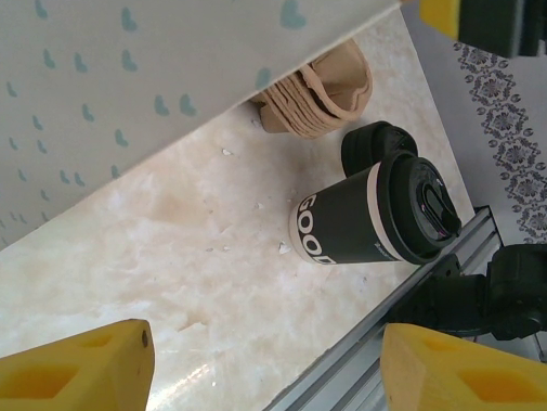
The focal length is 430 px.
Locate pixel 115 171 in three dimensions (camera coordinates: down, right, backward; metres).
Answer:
(-0.007, -0.033, -0.087)

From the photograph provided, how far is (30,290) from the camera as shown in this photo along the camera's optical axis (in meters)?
0.233

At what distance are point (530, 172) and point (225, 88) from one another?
781mm

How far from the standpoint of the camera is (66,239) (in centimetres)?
25.2

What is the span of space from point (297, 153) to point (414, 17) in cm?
50.6

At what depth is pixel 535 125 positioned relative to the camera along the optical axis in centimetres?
68.6

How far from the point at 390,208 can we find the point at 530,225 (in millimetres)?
554

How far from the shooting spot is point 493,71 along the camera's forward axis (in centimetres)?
70.5

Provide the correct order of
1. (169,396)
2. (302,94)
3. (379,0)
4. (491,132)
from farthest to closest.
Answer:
1. (491,132)
2. (302,94)
3. (169,396)
4. (379,0)

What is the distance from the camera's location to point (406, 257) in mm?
315

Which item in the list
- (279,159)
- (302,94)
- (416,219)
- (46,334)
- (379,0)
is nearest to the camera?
(379,0)

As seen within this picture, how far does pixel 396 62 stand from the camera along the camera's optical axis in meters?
0.643

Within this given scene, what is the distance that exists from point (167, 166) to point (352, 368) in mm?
256

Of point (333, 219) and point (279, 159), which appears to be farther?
point (279, 159)

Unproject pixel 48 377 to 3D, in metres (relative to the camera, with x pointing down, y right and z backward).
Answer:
(0.029, -0.038, -0.072)

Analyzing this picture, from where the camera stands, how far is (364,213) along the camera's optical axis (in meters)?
0.318

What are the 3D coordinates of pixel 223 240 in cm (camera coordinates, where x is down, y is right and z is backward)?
(2.7, -3.9, -33.4)

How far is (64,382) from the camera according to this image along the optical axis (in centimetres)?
7.1

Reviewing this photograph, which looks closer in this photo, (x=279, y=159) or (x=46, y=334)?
(x=46, y=334)

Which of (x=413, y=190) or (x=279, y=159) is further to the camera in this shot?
(x=279, y=159)

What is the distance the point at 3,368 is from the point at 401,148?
1.482ft

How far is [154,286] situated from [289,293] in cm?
12.9

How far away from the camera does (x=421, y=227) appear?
0.304 meters
